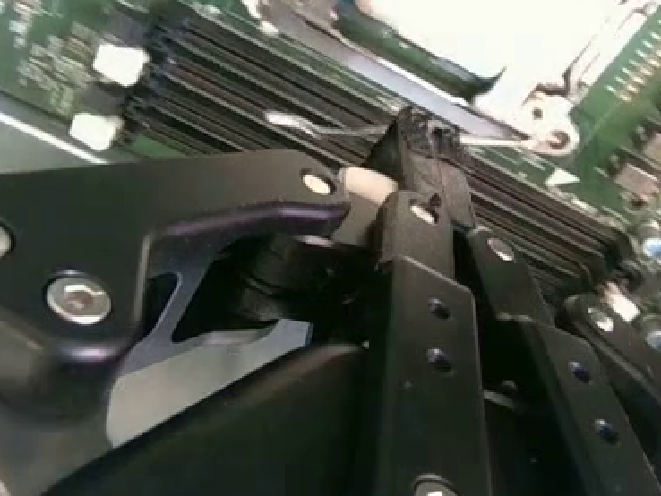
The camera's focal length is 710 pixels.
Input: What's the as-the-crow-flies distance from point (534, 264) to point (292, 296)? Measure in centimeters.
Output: Best guess: 11.7 cm.
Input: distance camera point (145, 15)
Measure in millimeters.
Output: The depth is 159 mm.
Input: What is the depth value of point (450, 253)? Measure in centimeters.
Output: Point (450, 253) sits about 11.4 cm away.
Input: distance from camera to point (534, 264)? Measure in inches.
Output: Roughly 8.2 in.
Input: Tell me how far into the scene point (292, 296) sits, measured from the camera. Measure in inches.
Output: The depth is 4.4 in.
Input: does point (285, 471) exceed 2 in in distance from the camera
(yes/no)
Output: yes
